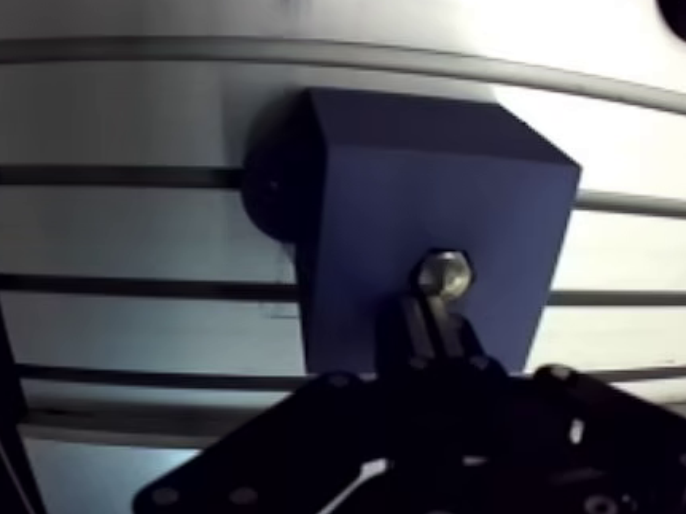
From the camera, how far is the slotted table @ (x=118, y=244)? about 23.6 centimeters
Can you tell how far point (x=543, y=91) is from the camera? about 22.7 centimeters
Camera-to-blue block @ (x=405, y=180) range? about 16.1 centimeters
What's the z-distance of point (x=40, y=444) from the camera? about 26.5 centimeters
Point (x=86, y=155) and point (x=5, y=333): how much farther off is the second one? about 3.3 centimeters
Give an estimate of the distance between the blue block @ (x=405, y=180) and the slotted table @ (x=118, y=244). about 13.1 centimeters
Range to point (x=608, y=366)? about 30.2 centimeters
